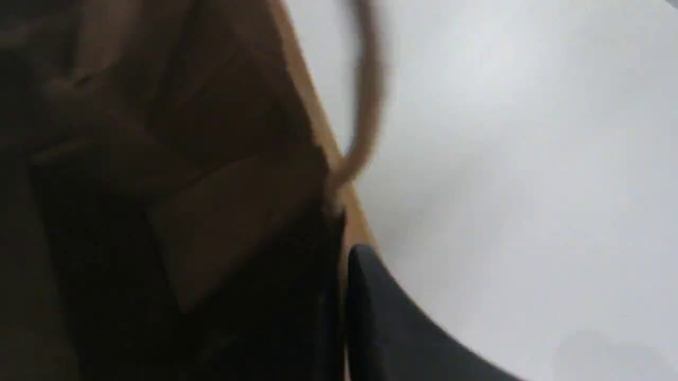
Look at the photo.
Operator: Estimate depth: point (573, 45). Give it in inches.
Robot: 14.4 in
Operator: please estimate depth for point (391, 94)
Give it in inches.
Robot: 15.0 in
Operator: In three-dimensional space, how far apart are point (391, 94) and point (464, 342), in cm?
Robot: 18.8 cm
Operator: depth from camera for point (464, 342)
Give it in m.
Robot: 0.327 m
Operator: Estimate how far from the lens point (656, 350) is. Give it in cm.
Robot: 30.6 cm
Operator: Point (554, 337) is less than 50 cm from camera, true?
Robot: yes
